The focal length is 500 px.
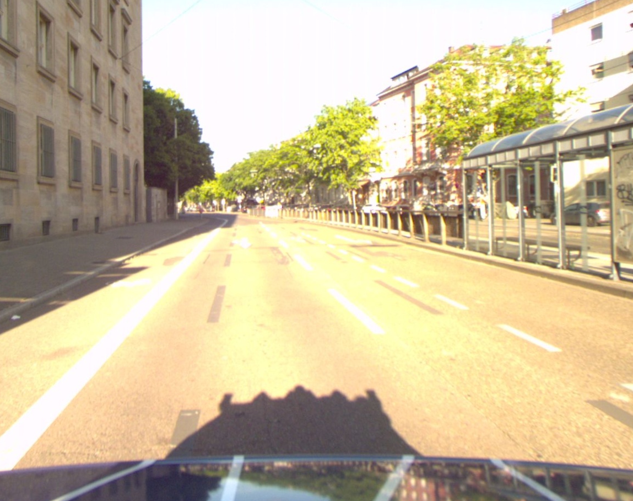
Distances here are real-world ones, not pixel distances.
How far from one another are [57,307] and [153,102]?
4409 centimetres

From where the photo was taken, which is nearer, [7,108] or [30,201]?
[7,108]

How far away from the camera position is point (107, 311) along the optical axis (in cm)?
782

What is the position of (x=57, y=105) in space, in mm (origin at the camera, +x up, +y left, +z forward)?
(5705, 10377, 18196)

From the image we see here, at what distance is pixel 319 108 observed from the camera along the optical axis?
207 ft

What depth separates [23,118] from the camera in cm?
1539

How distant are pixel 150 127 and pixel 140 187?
12.1m

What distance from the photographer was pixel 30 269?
37.5 feet

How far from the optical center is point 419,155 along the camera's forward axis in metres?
58.0

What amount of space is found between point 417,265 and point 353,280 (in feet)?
8.88

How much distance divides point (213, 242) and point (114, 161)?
32.8 ft

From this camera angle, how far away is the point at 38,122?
16501mm

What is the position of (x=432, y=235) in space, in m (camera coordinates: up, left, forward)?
(0.54, -3.61, 17.23)

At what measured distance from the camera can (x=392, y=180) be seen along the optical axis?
65.4 m

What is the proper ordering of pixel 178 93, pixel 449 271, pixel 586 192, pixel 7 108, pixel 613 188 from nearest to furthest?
pixel 613 188 < pixel 586 192 < pixel 449 271 < pixel 7 108 < pixel 178 93

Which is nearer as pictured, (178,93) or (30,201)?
(30,201)

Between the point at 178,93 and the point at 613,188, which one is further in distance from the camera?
the point at 178,93

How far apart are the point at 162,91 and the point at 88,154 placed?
34.1 m

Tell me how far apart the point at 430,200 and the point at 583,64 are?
814 inches

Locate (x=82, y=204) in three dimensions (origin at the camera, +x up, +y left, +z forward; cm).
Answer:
(204, 1083, 2156)

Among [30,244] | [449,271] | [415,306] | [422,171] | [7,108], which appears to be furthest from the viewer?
[422,171]

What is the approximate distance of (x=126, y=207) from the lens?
30.2m

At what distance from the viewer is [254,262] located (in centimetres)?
1412
